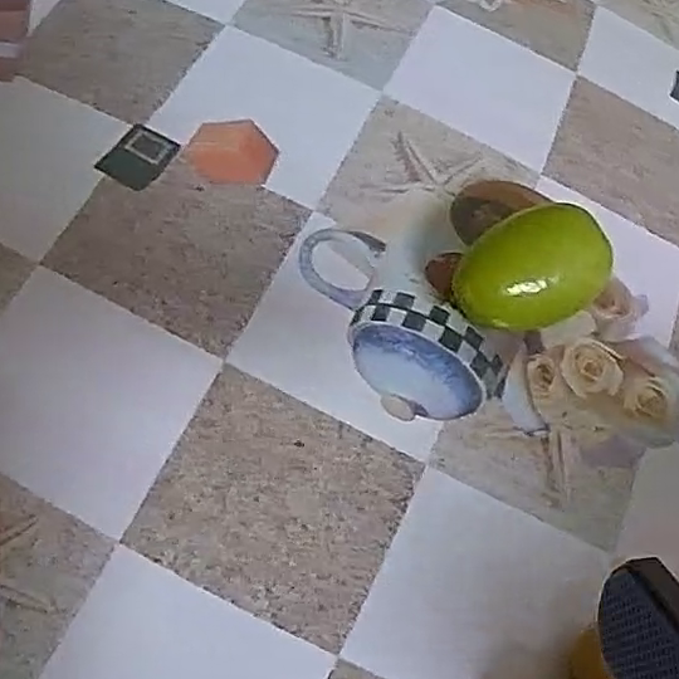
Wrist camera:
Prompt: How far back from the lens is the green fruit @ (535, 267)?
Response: The camera is 21.8 cm from the green fruit @ (535, 267).

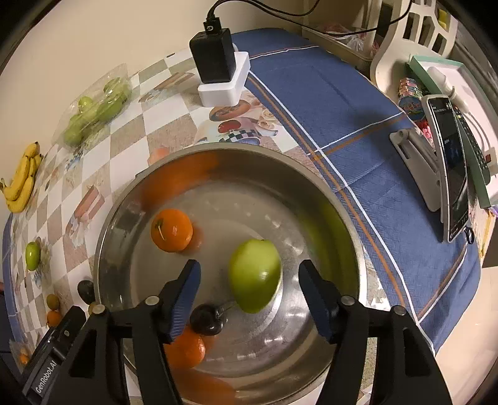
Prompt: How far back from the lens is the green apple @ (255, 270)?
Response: The camera is 12.0 cm from the green apple @ (255, 270).

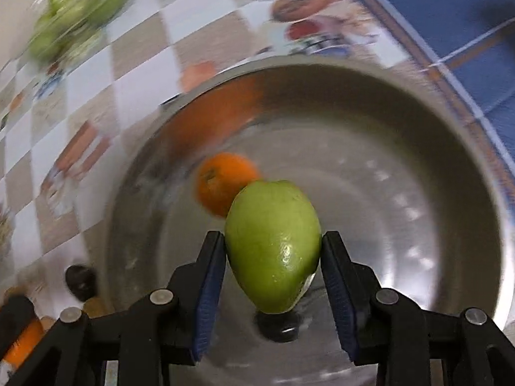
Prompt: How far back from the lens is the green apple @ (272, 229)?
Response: The camera is 10.6 cm from the green apple @ (272, 229).

